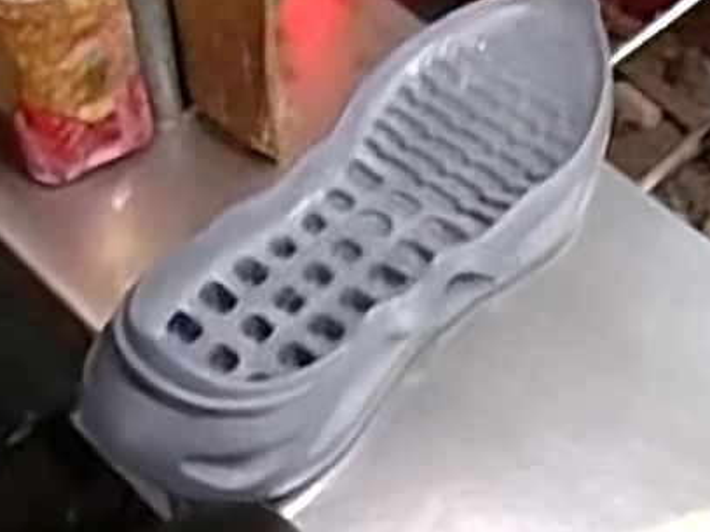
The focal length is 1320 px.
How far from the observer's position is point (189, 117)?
0.669 metres

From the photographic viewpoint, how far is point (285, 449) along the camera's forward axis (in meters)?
0.522

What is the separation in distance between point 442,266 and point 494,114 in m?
0.118

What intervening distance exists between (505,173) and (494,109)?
0.136 feet

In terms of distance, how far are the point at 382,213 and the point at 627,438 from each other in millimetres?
148

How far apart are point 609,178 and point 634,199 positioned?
0.016 m

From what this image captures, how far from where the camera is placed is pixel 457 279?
583mm

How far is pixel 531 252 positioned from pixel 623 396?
77 millimetres

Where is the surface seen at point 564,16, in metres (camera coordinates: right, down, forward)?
(0.107, -0.128, 0.668)

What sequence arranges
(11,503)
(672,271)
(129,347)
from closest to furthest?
(129,347), (672,271), (11,503)

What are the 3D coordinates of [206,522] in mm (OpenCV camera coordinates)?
(-141, 246, 1290)

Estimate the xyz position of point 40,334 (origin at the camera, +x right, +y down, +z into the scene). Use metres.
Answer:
(-0.173, 0.038, 0.751)

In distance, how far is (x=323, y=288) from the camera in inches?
22.33

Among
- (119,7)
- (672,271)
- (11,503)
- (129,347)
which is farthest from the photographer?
(11,503)

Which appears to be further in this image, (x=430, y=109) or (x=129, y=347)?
(x=430, y=109)

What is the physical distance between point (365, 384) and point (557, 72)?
0.208 m

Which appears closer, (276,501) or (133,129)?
(276,501)

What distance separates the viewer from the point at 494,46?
0.661 m

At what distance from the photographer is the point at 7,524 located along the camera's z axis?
1.226m

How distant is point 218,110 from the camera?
63.2 centimetres

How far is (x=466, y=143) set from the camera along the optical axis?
62.8cm

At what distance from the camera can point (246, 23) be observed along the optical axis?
1.849 feet
